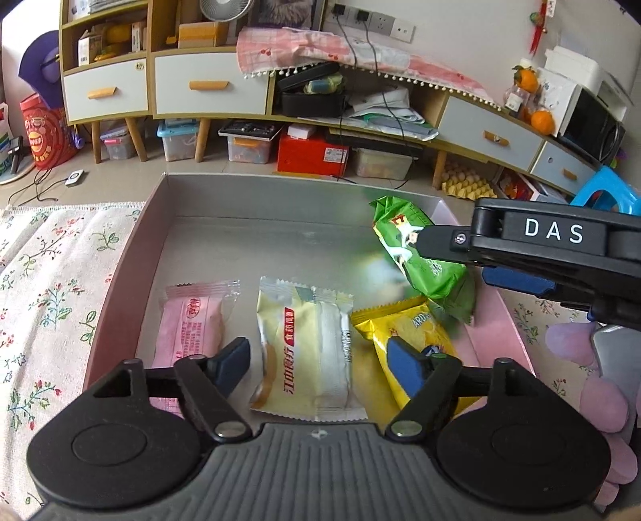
The spot at (144,219) sits 17.6 cm from the camera.
The spot at (130,321) is at a depth of 15.1 cm.
In this image, the depth of the spot at (372,42) is roughly 78.9 cm.
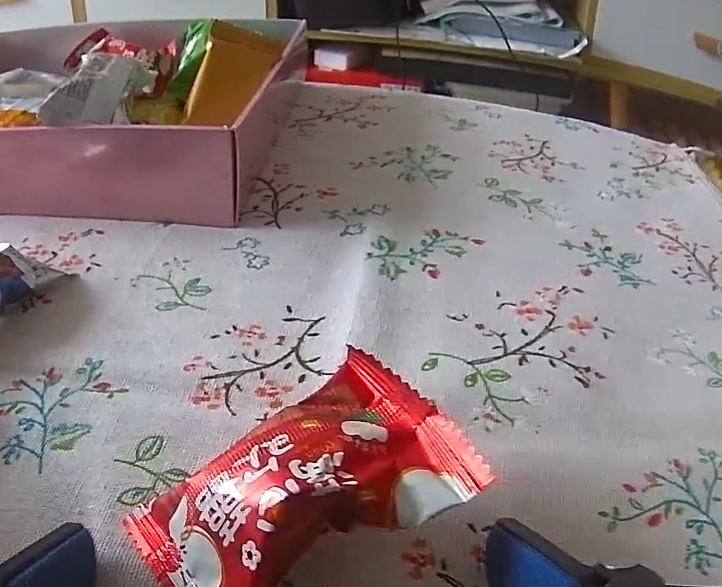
The spot at (513,541) sits 12.2 cm from the camera.
The spot at (398,400) is at a depth of 14.8 cm.
In this image, the depth of the spot at (545,488) is roughly 16.7 cm.
